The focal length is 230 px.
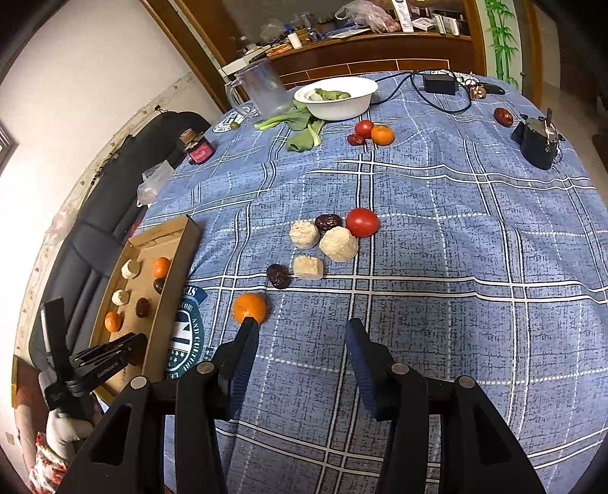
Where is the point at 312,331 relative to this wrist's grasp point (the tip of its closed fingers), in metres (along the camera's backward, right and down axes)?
(-0.073, 0.009, 0.026)

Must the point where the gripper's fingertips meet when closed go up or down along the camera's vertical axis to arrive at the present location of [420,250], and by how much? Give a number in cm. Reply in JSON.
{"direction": "up", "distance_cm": 4.7}

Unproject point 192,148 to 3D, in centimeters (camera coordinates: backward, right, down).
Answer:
(-45.5, -25.0, -26.4)

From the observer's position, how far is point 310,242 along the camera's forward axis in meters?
0.237

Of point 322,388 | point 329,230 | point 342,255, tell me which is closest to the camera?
point 322,388

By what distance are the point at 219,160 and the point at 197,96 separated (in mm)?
1383

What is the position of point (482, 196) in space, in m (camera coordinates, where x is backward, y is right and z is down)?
(-0.195, 0.203, -0.073)

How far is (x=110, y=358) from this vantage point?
0.171 m

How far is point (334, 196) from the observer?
272 millimetres

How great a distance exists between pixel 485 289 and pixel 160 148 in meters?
1.449

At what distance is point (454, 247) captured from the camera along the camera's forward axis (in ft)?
0.596

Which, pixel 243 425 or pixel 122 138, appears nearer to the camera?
pixel 243 425

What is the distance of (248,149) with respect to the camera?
42.5 centimetres

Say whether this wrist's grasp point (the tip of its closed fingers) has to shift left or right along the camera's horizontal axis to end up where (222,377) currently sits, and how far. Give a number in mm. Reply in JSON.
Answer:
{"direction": "left", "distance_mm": 29}

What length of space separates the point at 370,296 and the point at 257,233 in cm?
16.4

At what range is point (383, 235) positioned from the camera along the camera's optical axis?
223 mm

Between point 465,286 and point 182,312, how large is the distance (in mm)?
321

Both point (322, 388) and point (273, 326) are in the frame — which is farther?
point (273, 326)

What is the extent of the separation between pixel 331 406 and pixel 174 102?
179.3cm

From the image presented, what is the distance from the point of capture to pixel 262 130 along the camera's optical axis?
0.451 metres

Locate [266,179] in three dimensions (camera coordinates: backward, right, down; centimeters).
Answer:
(-34.8, -5.4, -13.0)

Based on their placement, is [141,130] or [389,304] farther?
[141,130]

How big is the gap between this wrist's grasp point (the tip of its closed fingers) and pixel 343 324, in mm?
77

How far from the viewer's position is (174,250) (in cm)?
34.9

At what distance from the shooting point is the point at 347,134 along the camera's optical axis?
1.071 feet

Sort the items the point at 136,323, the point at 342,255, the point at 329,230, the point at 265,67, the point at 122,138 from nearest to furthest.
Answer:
the point at 342,255
the point at 329,230
the point at 136,323
the point at 265,67
the point at 122,138

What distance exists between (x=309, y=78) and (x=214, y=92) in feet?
2.492
